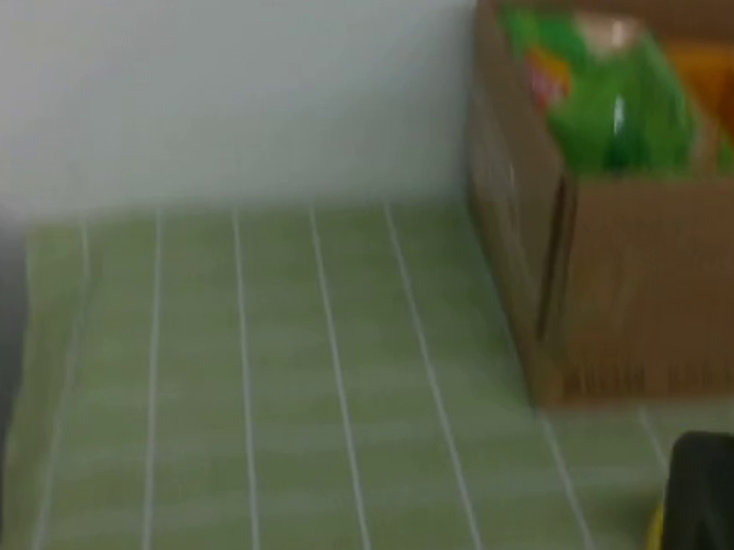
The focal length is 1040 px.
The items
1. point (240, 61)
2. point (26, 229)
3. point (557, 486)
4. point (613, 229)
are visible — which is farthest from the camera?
point (26, 229)

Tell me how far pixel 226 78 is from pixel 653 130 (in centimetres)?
28.5

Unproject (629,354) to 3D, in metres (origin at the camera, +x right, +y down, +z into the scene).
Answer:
(0.125, 0.038, 0.507)

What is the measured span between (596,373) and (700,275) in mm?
74

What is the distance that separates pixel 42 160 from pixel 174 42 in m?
0.123

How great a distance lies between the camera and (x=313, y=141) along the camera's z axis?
672 millimetres

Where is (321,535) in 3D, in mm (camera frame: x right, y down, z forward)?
(-20, 118, 477)

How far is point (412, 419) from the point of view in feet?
1.759

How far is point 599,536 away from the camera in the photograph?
0.480 metres

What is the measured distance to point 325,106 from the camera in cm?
65.6

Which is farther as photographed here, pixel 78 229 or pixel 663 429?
pixel 78 229

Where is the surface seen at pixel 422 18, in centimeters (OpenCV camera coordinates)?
(3.3, -15.3, 62.0)

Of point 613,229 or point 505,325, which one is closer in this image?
point 613,229

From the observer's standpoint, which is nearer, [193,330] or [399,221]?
[193,330]

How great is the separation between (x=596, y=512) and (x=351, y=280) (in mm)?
207

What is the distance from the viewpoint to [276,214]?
0.684 meters

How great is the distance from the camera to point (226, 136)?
2.182ft

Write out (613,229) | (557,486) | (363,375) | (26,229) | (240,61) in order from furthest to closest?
(26,229) > (240,61) > (363,375) > (557,486) > (613,229)

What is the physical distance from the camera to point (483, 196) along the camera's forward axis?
0.629 m

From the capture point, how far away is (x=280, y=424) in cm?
53.2

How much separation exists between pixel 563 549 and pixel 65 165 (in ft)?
1.289

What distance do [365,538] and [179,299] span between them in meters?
0.203

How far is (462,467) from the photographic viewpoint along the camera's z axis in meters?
0.511
